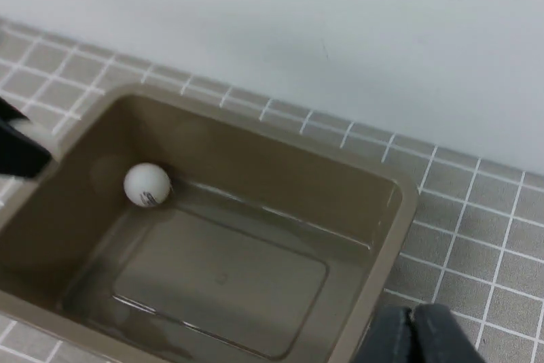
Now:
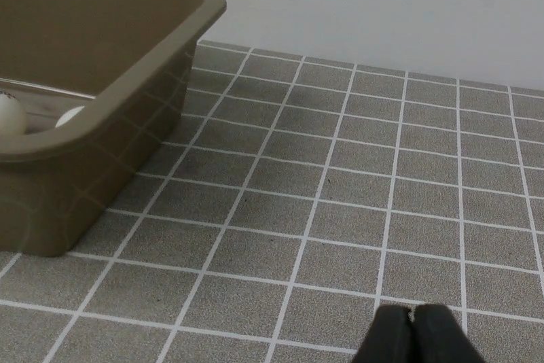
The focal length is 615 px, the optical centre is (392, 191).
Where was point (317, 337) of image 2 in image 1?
out of view
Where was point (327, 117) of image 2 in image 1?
[492, 253]
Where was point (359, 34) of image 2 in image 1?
[529, 157]
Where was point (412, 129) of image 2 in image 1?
out of view
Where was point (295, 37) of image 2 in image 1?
[471, 150]
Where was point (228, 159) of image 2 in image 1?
[411, 304]
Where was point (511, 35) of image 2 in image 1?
out of view
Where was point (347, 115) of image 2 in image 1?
[508, 251]
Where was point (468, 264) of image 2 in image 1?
out of view
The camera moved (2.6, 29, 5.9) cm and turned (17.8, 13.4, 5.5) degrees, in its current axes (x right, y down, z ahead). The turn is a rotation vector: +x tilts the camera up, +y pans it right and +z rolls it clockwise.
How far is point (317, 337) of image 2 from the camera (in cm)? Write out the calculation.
In image 1: out of view, so can't triangulate
Depth ~ 30.9 cm
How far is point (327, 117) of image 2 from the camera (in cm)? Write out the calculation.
In image 1: (492, 253)
Lens distortion: small
Without the rotation = (492, 253) rotated by (-17.8, -13.4, -5.5) degrees = (364, 454)
Disparity in y = 454 - 117 = 337 px
Pixels from centre = 454 - 191 = 263 px
Depth = (focal length * move down - pixels from centre * move ahead) / disparity = (615 * 29 - 263 * 5.9) / 337 = (17835 - 1551.7) / 337 = 16283.3 / 337 = 48.3 cm
